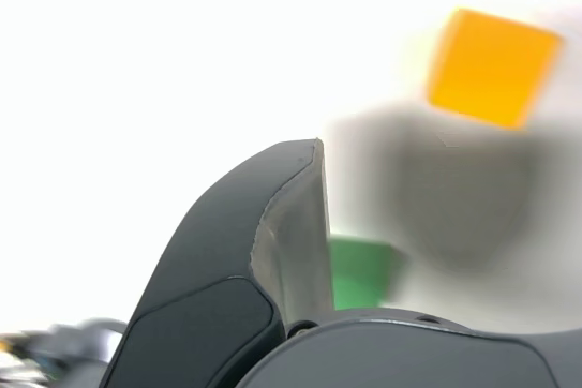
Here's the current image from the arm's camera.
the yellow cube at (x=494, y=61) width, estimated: 4 centimeters
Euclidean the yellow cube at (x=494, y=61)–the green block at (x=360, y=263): 13 centimeters
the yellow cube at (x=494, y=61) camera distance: 17 centimeters
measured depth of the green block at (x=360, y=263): 24 centimeters
